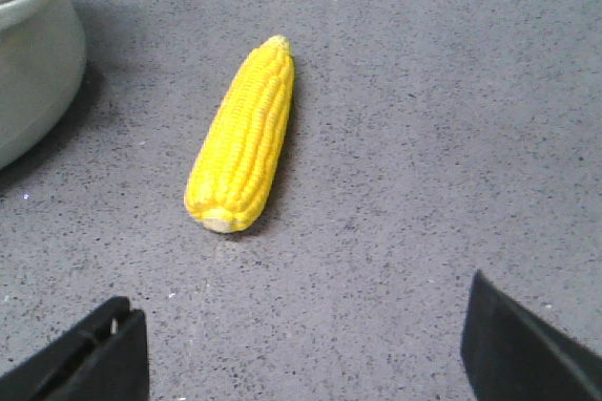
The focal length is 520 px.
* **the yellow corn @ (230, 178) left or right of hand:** Left.
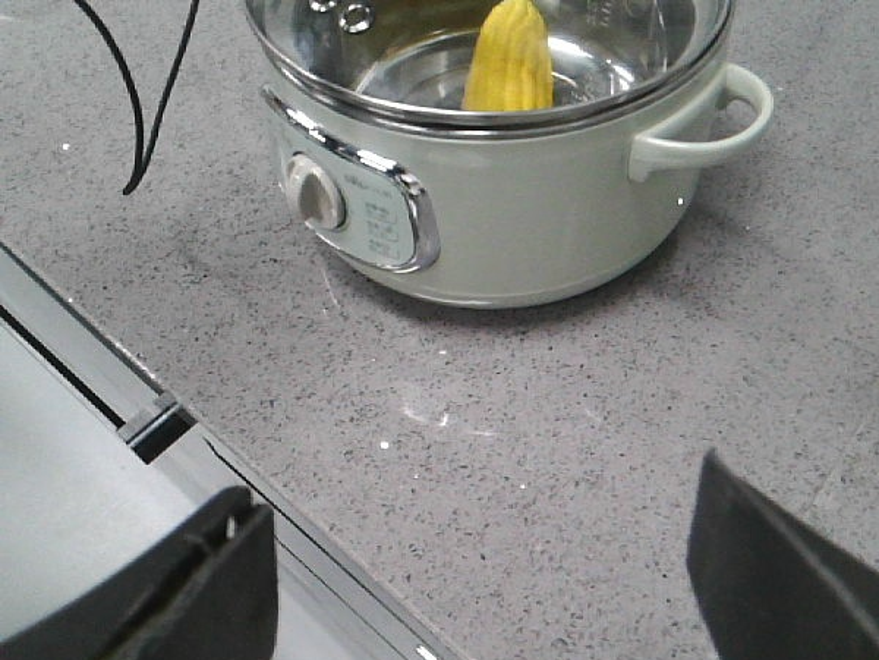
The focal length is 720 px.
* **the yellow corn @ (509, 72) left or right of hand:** Right.
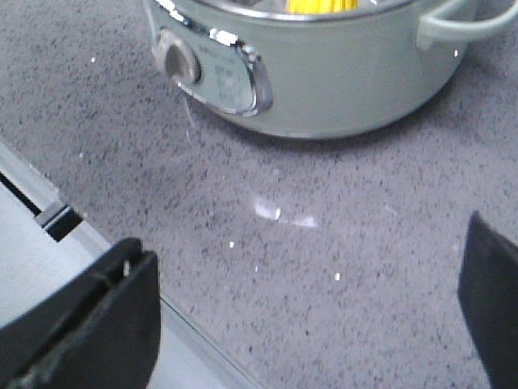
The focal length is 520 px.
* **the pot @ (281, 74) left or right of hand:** Left.
